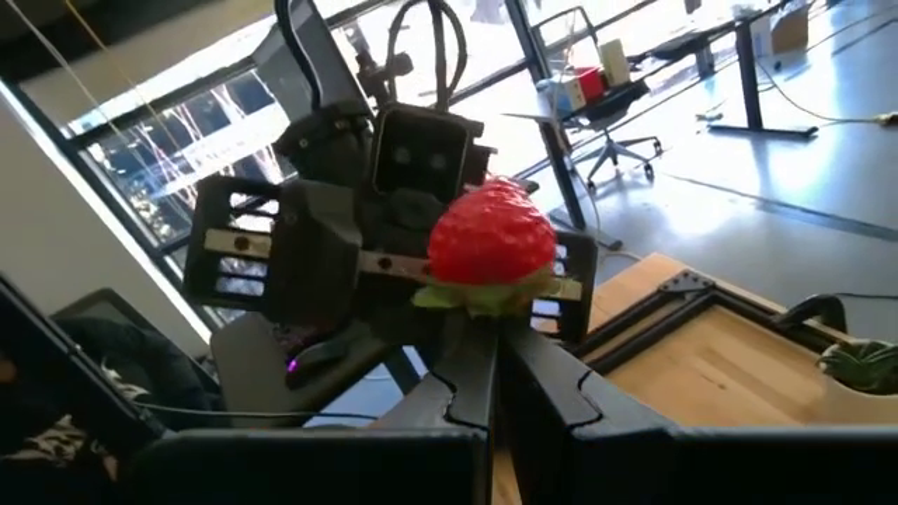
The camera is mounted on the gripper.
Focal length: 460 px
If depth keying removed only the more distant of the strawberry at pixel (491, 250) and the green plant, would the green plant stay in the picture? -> No.
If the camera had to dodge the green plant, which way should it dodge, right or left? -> Left.
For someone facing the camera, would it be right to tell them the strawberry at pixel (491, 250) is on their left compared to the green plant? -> No.
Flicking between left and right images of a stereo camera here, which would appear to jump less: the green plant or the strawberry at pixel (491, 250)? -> The green plant.
